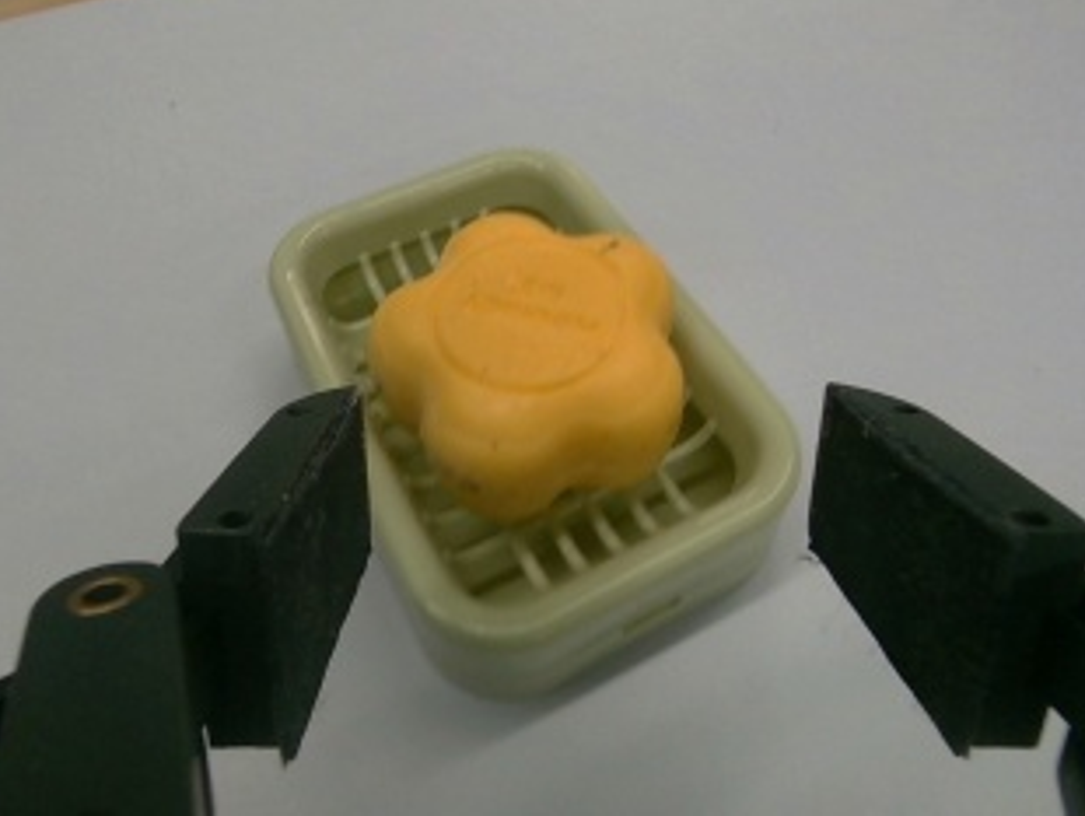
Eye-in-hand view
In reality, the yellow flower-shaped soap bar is sixty millimetres wide.
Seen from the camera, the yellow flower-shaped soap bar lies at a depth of one hundred forty-one millimetres.
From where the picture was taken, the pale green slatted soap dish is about one hundred thirty-five millimetres away.
